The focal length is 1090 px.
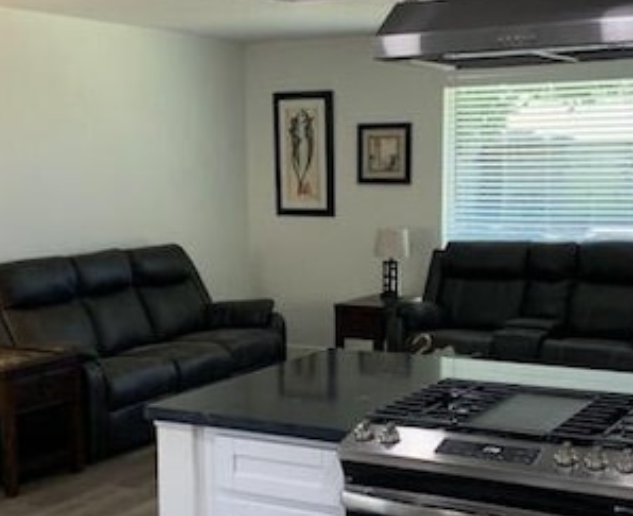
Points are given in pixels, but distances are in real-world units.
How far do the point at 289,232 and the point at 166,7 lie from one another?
2372mm

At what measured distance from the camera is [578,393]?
2.80 metres

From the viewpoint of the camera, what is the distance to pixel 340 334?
7.03 m

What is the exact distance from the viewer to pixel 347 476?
2.51 m

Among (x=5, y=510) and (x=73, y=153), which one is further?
(x=73, y=153)

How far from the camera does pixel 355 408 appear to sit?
275 cm

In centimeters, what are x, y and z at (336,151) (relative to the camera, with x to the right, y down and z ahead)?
(15, -74, 776)

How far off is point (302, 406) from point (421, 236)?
4673 mm

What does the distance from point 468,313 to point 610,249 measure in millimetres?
952

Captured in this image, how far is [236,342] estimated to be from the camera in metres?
6.44

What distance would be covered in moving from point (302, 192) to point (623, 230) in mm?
2363

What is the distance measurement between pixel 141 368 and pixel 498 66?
10.8ft

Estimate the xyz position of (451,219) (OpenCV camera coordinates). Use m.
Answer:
(0.91, -0.26, 7.36)

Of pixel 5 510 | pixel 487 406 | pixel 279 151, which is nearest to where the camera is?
pixel 487 406

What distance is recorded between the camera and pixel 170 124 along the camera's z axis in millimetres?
7398

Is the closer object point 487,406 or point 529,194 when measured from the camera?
point 487,406

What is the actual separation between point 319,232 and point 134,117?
158 centimetres

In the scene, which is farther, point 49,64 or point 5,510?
point 49,64

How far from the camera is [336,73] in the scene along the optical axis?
25.2 ft

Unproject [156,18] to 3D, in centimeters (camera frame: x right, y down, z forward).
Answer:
(-92, -138, 655)

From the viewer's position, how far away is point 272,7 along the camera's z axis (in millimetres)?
5990

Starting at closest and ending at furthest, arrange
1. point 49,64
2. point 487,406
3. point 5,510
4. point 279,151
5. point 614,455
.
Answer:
1. point 614,455
2. point 487,406
3. point 5,510
4. point 49,64
5. point 279,151

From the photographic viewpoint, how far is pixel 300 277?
26.2 ft
